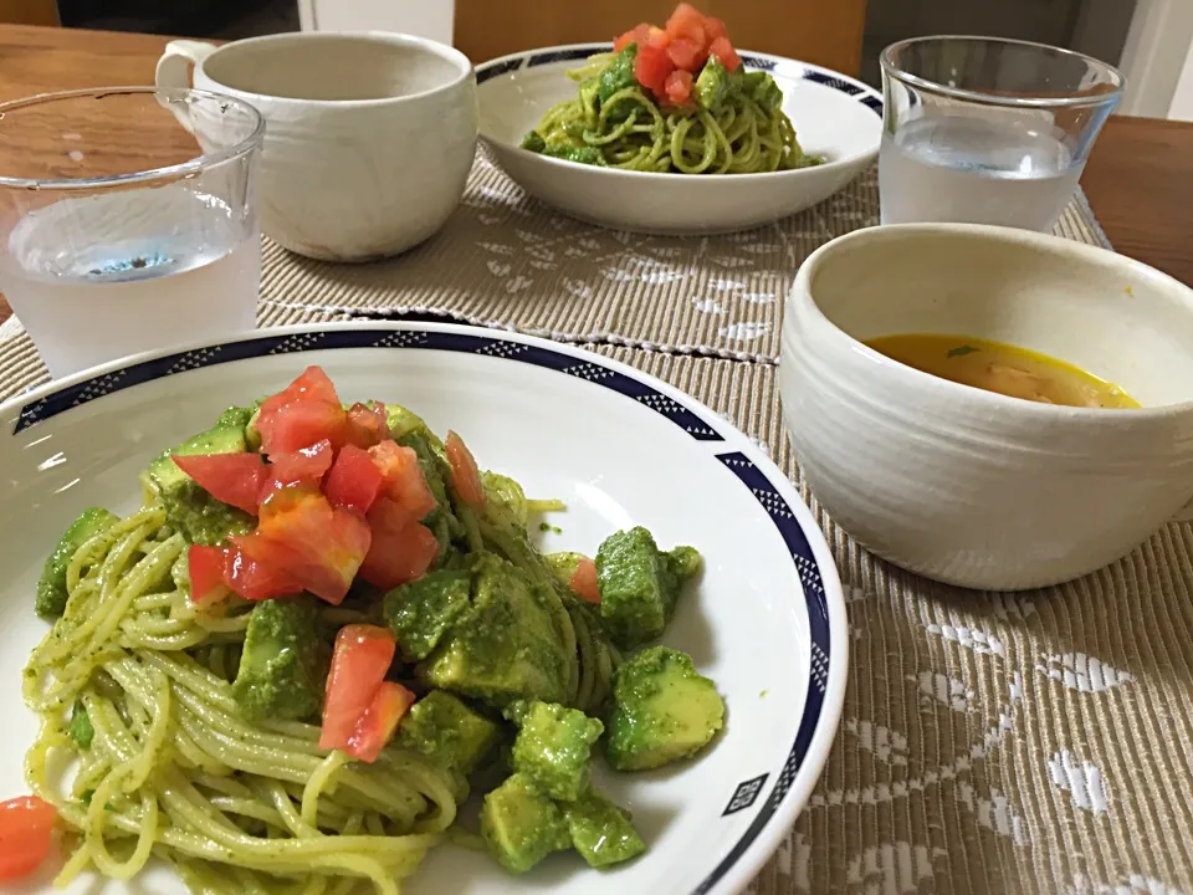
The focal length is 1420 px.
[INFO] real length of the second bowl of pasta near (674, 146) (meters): 0.203
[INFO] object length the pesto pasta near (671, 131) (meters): 0.145
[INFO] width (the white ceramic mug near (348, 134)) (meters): 0.110
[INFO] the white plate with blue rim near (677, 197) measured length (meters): 0.194
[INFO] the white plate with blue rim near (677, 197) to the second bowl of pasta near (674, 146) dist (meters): 0.053
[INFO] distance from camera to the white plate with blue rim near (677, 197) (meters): 0.676
